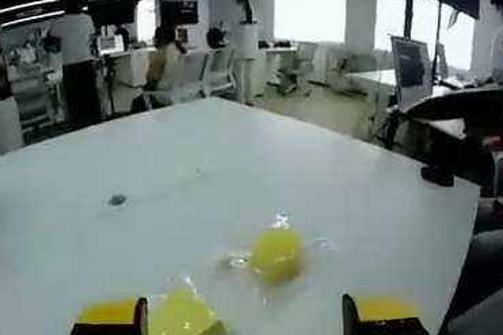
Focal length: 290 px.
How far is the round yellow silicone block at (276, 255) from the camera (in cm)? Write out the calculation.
Physical span ≈ 7.4 cm
Edge pixels: (251, 255), (303, 255)
Apparent span = 303 - 251 = 52 px
Distance from the camera = focal length × physical span / apparent span = 290 × 7.4 / 52 = 41.3 cm
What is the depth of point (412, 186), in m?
0.615
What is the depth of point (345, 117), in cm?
374.3
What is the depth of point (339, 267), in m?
0.407
